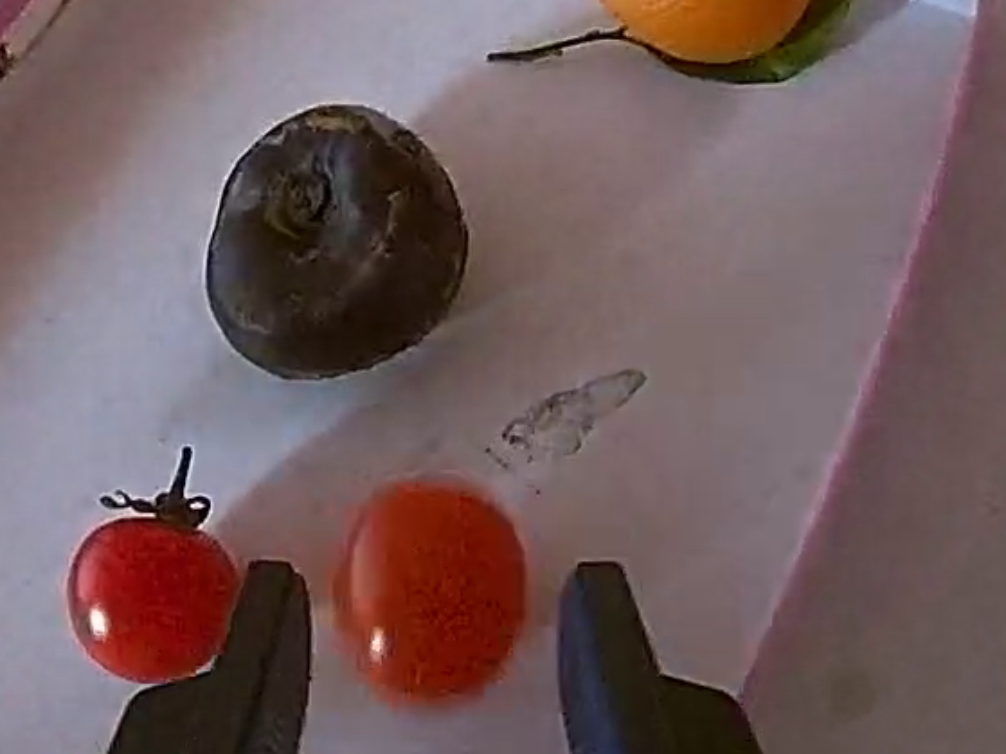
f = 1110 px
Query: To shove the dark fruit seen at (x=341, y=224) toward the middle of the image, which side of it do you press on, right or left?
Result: left
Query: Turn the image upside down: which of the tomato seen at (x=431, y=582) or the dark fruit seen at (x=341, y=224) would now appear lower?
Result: the dark fruit
